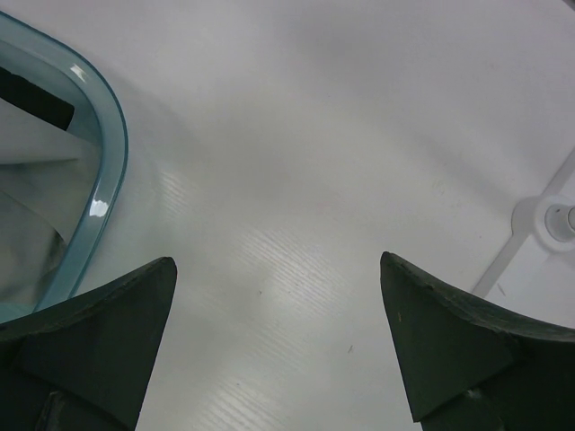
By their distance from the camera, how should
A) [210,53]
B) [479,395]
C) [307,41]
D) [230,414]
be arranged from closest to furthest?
[479,395] → [230,414] → [210,53] → [307,41]

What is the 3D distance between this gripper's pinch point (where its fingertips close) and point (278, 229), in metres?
0.147

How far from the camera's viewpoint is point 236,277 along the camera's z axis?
28.3 centimetres

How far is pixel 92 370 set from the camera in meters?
0.086

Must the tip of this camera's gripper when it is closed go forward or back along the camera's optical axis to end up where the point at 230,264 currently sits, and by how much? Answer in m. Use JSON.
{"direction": "forward", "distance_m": 0.134}

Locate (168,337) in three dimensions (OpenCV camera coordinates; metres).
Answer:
(-0.091, 0.090, 0.267)

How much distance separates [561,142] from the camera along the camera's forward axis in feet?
1.222

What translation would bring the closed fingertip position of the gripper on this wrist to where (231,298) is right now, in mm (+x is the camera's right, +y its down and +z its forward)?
(-41, 44, 131)

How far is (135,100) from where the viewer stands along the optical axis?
0.930 feet

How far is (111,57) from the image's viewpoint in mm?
284

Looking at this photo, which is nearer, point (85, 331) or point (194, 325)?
point (85, 331)

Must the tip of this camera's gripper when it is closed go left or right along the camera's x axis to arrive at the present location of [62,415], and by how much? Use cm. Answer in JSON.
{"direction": "left", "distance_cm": 4.4}

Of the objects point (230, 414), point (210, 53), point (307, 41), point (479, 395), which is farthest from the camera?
point (307, 41)

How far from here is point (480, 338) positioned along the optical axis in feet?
0.234

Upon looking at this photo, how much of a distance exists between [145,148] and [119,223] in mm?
62

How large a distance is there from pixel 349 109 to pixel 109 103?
0.201 m

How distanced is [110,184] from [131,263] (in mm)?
88

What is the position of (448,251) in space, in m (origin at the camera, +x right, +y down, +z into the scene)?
(0.148, 0.031, 0.327)

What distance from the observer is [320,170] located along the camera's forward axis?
310mm

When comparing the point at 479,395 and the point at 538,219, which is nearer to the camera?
the point at 479,395

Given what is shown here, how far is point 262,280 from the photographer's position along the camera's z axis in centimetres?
28.7

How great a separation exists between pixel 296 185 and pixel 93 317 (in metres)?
0.229

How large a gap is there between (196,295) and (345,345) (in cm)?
12.9

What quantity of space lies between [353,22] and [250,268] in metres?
0.250

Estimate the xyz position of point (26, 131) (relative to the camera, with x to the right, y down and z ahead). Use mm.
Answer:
(-156, -51, 208)

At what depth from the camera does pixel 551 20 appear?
0.391 meters

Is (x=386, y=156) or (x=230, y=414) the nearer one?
(x=230, y=414)
